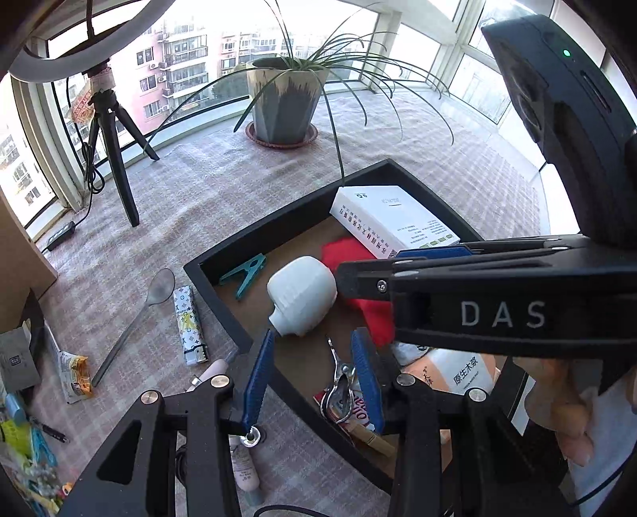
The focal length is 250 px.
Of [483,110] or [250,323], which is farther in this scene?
[483,110]

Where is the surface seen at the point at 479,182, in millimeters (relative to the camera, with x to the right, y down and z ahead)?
(402, -213, 471)

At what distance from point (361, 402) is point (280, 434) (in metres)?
0.08

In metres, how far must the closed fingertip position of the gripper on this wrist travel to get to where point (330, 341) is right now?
0.10

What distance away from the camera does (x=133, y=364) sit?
0.18 m

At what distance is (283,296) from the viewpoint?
0.619ft

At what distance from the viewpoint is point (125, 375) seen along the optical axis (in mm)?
174

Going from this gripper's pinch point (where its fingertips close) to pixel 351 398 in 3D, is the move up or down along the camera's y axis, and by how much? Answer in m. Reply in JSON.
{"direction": "down", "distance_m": 0.080}

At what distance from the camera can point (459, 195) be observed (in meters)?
0.41

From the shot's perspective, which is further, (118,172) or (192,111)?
(192,111)

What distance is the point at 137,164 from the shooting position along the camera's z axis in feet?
1.05

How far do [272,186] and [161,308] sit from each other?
218mm

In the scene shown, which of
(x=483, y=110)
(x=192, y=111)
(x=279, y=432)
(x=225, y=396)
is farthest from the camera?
(x=483, y=110)

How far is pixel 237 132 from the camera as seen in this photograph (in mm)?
395

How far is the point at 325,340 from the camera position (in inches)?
9.06

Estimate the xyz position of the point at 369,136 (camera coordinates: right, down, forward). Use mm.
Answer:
(116, -285, 459)

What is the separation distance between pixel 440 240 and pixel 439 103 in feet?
3.35

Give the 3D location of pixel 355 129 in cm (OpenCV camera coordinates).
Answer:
(8.8, -30.4, 46.5)

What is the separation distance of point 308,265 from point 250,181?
196mm

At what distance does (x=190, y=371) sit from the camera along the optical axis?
0.639ft

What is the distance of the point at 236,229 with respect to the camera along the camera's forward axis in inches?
11.10

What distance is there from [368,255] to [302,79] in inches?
10.47

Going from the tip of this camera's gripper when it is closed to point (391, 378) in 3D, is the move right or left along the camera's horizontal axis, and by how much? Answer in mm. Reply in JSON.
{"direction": "right", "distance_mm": 28}

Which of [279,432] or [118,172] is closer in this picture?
[279,432]

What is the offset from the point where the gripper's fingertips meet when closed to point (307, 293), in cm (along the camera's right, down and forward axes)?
(-0.6, -1.6, 6.3)

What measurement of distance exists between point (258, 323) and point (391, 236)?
5.92 inches

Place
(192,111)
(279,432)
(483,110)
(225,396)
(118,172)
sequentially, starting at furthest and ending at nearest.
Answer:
(483,110)
(192,111)
(118,172)
(279,432)
(225,396)
